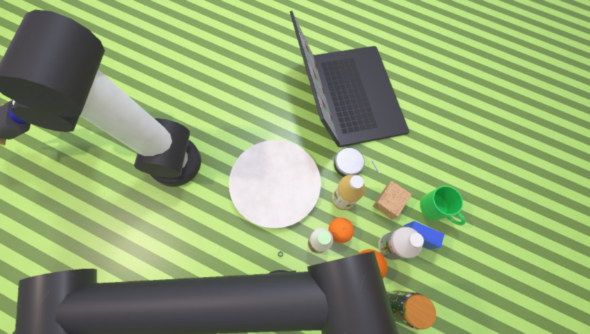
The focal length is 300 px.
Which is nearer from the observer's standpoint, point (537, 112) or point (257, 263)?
point (257, 263)

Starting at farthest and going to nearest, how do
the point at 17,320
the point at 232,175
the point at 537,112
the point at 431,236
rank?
the point at 537,112 → the point at 232,175 → the point at 431,236 → the point at 17,320

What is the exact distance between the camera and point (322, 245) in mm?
693

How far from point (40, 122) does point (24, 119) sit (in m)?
0.03

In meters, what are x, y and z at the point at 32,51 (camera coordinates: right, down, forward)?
(-0.362, -0.160, 0.415)

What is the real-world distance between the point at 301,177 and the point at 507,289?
2.016 ft

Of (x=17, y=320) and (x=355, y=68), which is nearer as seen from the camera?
(x=17, y=320)

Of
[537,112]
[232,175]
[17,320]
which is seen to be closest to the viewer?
[17,320]

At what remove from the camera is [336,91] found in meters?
0.95

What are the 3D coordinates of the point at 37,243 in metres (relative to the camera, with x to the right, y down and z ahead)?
(-0.656, 0.194, 0.768)

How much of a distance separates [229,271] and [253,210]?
0.544 feet

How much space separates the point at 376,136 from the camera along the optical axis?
906 millimetres

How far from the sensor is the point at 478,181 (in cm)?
88.5

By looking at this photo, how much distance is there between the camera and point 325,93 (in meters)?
0.95

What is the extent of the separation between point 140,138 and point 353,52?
719 millimetres

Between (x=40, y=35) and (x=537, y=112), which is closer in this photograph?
(x=40, y=35)

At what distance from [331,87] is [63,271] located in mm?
799

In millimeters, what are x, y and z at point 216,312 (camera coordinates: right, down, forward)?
(-97, 181, 373)

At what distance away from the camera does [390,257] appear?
0.77m

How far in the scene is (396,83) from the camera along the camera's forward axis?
98.8 cm

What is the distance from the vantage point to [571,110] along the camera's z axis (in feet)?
3.23

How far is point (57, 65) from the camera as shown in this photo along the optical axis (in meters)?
0.43

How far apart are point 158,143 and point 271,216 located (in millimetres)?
333
